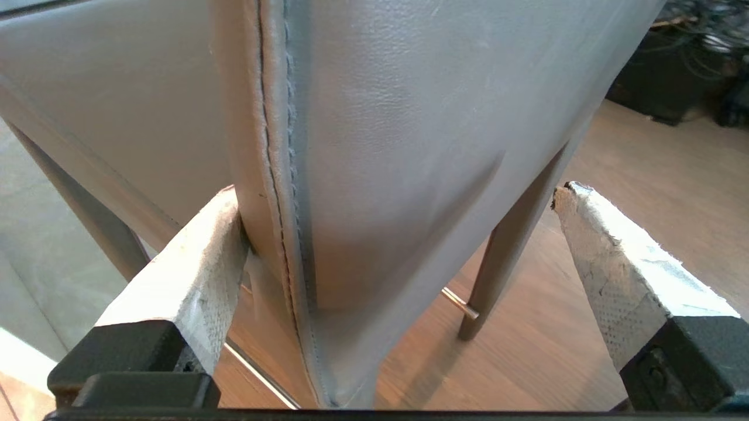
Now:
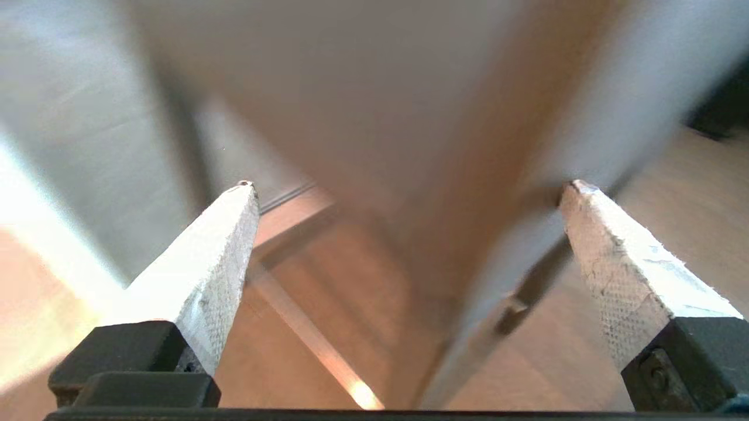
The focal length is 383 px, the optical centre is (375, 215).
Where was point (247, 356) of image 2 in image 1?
out of view
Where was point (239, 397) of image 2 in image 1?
out of view
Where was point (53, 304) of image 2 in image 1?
out of view
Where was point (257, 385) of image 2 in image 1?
out of view
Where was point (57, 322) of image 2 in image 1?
out of view
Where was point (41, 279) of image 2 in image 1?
out of view
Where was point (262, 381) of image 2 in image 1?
out of view
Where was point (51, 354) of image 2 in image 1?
out of view
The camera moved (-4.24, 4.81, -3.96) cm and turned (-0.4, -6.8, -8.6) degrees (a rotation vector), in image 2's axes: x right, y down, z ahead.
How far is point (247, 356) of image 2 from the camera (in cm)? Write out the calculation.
Match in image 1: out of view, so can't triangulate
Depth ≈ 67.4 cm
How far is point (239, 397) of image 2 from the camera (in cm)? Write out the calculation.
Match in image 1: out of view, so can't triangulate
Depth ≈ 62.8 cm
